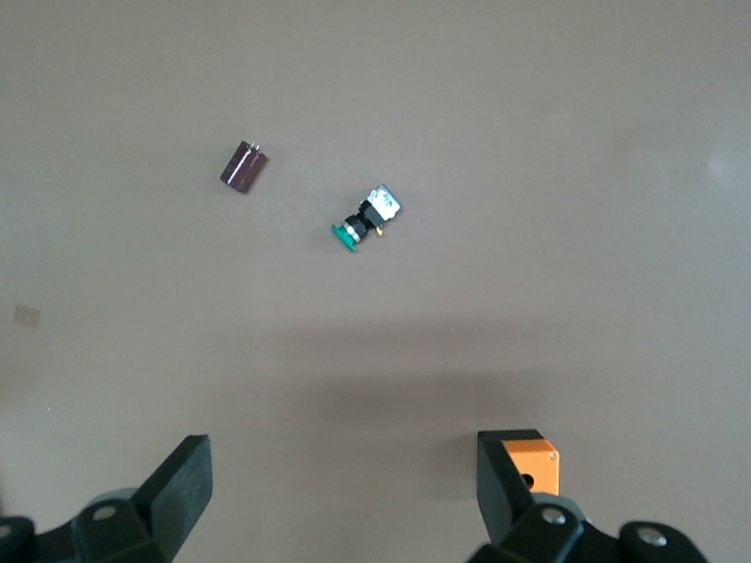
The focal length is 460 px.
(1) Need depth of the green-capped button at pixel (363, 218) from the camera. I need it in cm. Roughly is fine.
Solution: Around 51 cm
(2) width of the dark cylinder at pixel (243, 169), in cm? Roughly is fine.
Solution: Around 3 cm
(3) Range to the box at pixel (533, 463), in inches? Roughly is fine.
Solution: Around 20 in
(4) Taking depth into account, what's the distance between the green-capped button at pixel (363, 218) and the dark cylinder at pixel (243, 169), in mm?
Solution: Around 145 mm
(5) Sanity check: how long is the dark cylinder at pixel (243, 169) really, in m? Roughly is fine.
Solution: Around 0.06 m
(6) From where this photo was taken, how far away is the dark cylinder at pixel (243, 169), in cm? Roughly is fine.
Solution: Around 51 cm
